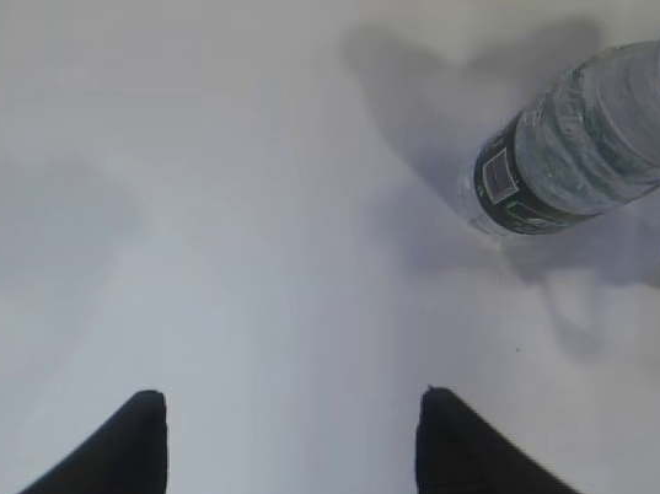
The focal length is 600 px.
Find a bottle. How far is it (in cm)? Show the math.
Pixel: (588, 148)
Edge pixels: (551, 85), (607, 211)
Size in pixels = sqrt((607 - 551)**2 + (211 - 85)**2) = 138 px
True size ~ 5.6 cm
Depth = focal length * true size / size in pixels = 600 * 5.6 / 138 = 24.3 cm
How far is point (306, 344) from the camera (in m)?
0.33
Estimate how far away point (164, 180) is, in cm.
33.8
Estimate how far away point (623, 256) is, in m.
0.34
